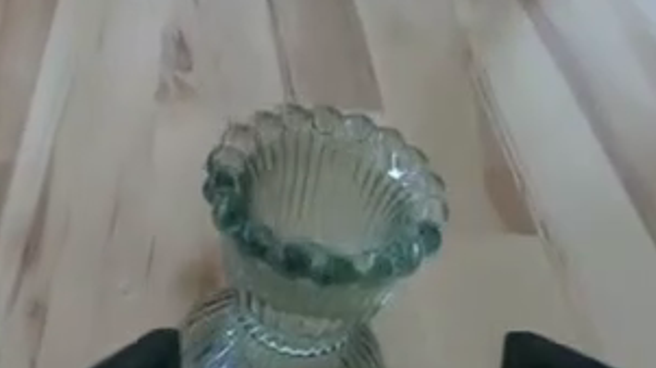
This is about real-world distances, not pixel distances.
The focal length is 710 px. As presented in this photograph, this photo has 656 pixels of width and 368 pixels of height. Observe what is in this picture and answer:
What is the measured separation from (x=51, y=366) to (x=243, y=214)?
0.097m

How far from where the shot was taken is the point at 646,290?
23.8 cm

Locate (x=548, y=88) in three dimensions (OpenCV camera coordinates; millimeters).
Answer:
(95, -41, 320)

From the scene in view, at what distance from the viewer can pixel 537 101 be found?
310 millimetres

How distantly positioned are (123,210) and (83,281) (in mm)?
31

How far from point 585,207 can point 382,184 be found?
0.164 m

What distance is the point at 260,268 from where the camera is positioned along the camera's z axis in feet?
0.359

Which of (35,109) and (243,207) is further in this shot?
(35,109)

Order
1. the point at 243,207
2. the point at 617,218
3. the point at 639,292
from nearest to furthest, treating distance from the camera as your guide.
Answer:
the point at 243,207 < the point at 639,292 < the point at 617,218

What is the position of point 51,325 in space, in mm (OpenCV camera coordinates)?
(-75, 38, 185)

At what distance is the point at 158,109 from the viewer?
0.260 metres

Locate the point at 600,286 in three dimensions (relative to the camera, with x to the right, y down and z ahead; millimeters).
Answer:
(89, 34, 236)

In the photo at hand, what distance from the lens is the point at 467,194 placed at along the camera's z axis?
0.257 meters

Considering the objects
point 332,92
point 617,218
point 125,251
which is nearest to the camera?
point 125,251

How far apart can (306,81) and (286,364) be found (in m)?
0.173

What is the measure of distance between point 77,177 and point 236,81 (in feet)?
0.263

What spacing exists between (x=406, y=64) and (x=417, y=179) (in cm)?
19.8

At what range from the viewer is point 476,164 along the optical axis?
27.1 cm

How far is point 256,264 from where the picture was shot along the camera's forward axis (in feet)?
0.356

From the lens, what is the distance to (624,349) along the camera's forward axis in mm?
217

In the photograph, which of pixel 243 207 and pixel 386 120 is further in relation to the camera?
pixel 386 120

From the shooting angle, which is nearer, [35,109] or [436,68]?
[35,109]

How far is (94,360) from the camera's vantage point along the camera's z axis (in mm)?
179
